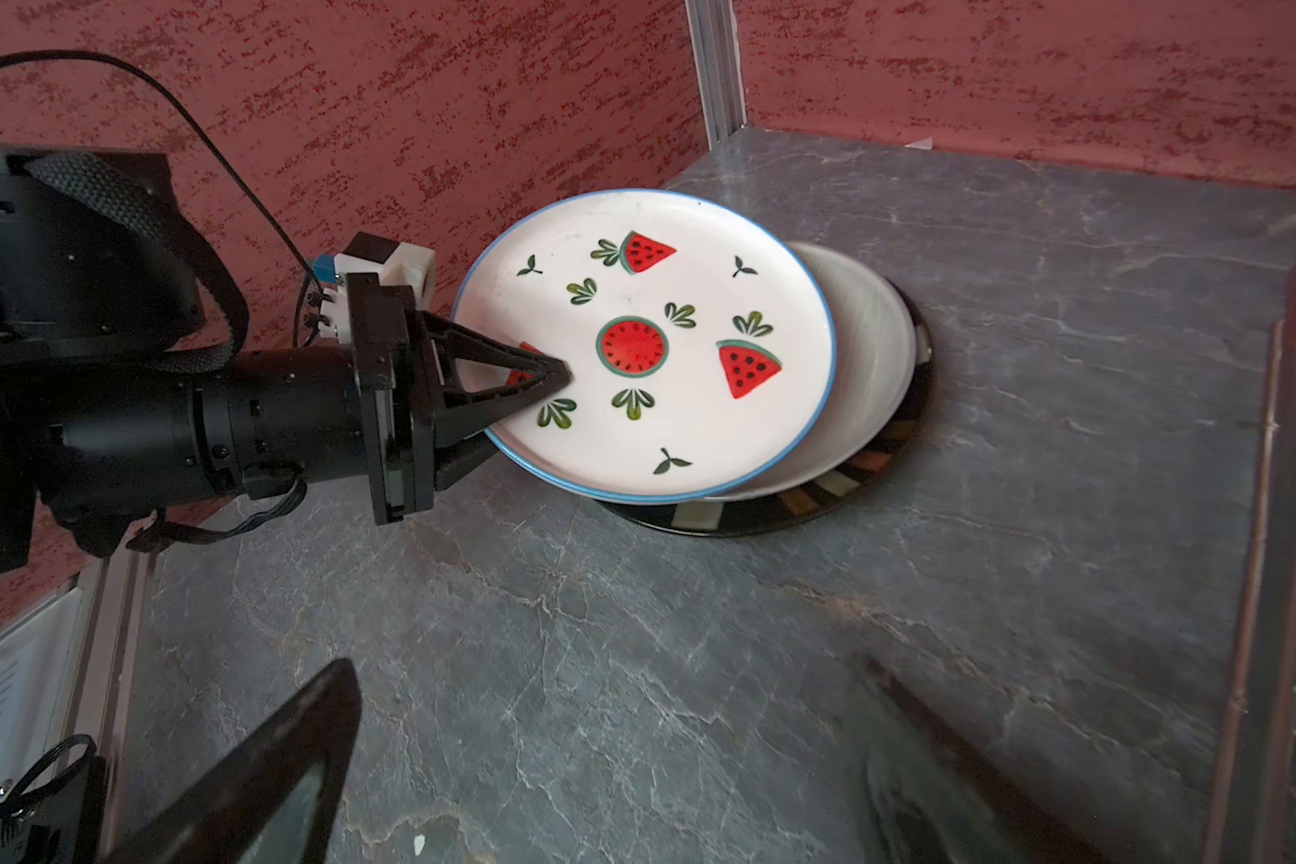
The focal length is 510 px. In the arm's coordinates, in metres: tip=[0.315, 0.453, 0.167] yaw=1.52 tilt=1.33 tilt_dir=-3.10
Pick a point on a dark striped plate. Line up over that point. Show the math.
Dark striped plate: pixel (852, 488)
Where the gripper would land: (723, 845)
Gap right in the picture: about 0.089 m
Gap up in the picture: about 0.110 m
Picture right, in the arm's axes = (cos(yaw), sin(yaw)) = (cos(1.52), sin(1.52)) = (0.051, 0.999)
Picture up, in the arm's axes = (-sin(yaw), cos(yaw)) = (-0.999, 0.051)
Move = gap right * picture right + gap up * picture up = 0.089 * (0.051, 0.999) + 0.110 * (-0.999, 0.051) = (-0.105, 0.095) m
New position = tip + move = (0.315, 0.453) + (-0.105, 0.095) = (0.210, 0.548) m
Length of the move = sqrt((-0.105)^2 + 0.095^2) = 0.142 m
Lined up already (within 0.02 m)? 0.142 >= 0.02, so no
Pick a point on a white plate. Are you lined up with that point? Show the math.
White plate: pixel (869, 370)
Where the gripper would land: (723, 845)
Gap right in the picture: about 0.120 m
Gap up in the picture: about 0.169 m
Picture right, in the arm's axes = (cos(yaw), sin(yaw)) = (cos(1.52), sin(1.52)) = (0.051, 0.999)
Picture up, in the arm's axes = (-sin(yaw), cos(yaw)) = (-0.999, 0.051)
Move = gap right * picture right + gap up * picture up = 0.120 * (0.051, 0.999) + 0.169 * (-0.999, 0.051) = (-0.163, 0.128) m
New position = tip + move = (0.315, 0.453) + (-0.163, 0.128) = (0.152, 0.581) m
Length of the move = sqrt((-0.163)^2 + 0.128^2) = 0.207 m
Lined up (within 0.02 m)? 0.207 >= 0.02, so no
